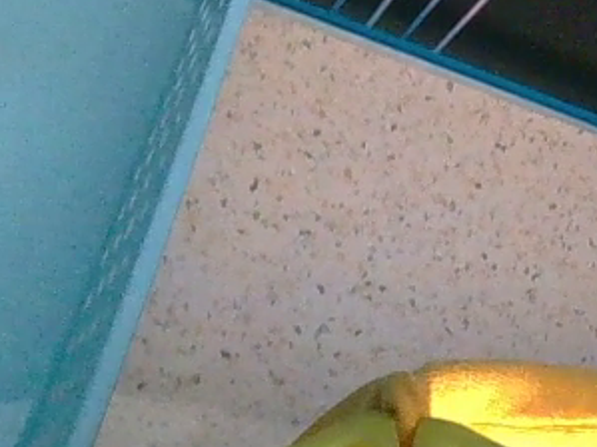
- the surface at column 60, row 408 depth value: 20.5 centimetres
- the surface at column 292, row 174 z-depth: 31.0 centimetres
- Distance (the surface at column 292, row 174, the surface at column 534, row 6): 13.5 centimetres
